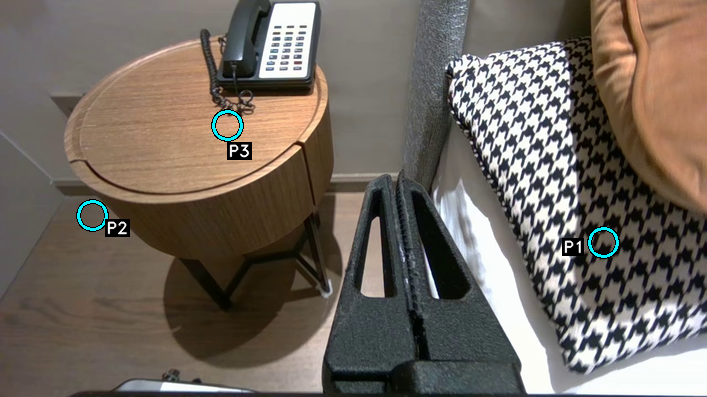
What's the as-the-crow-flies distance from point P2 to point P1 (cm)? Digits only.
131.9
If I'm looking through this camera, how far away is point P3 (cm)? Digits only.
53.0
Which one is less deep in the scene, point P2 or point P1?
point P1
